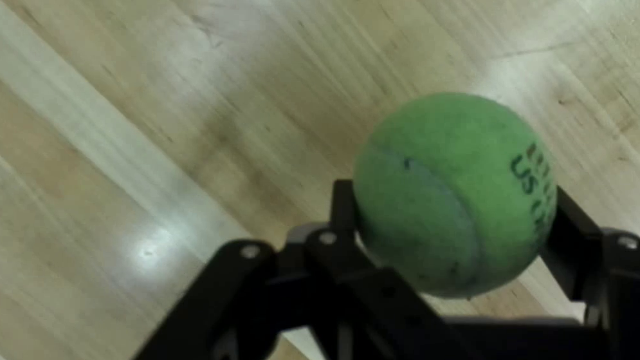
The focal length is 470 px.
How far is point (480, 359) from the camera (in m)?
0.07
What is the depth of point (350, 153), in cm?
22.4
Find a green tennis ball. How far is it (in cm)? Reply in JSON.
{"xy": [453, 190], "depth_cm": 12.1}
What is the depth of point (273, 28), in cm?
21.1
